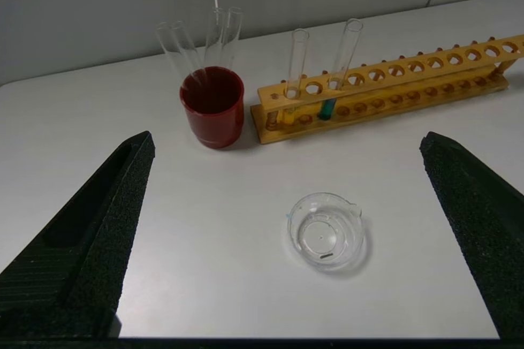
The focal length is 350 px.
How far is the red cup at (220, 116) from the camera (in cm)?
47.9
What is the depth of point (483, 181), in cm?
9.3
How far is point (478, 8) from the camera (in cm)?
65.5
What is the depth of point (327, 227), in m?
0.444
